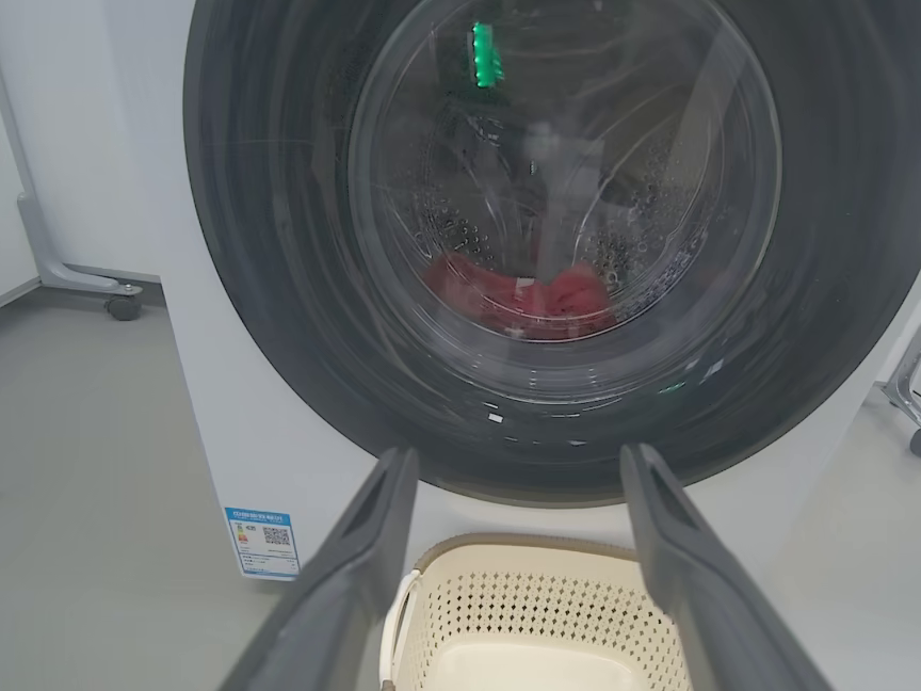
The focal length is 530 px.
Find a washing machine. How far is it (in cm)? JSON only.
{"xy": [556, 285], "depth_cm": 44.8}
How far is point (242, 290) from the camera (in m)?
0.339
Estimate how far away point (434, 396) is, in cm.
39.9
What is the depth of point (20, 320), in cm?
92.7
